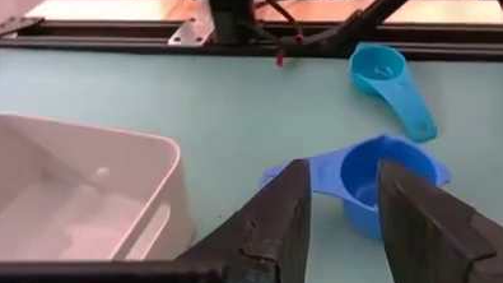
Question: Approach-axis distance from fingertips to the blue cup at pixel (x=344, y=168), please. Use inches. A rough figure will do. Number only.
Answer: 7

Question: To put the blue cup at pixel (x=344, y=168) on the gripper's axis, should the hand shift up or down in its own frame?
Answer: down

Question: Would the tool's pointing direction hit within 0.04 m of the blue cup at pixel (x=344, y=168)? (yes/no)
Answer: No.

